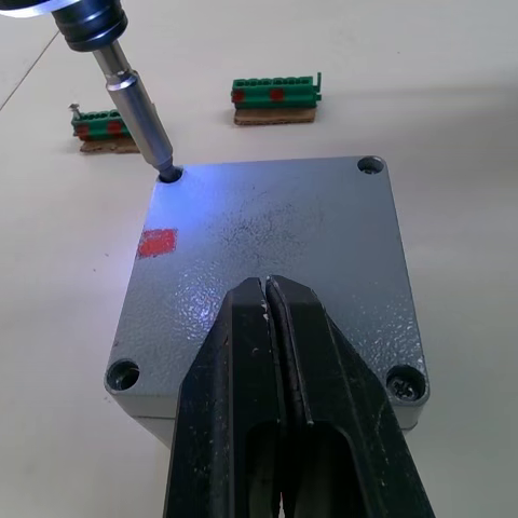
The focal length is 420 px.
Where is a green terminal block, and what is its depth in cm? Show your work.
Position in the image: (281, 92)
Opposite edges: (232, 92), (319, 90)
Size in pixels = √((319 − 232)² + (92 − 90)²) = 87 px
Actual size ≈ 4.4 cm
Depth = focal length × actual size / size in pixels = 420 × 4.4 / 87 = 21.2 cm
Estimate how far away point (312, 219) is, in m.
0.121
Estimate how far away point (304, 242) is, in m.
0.116
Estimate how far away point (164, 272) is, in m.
0.116
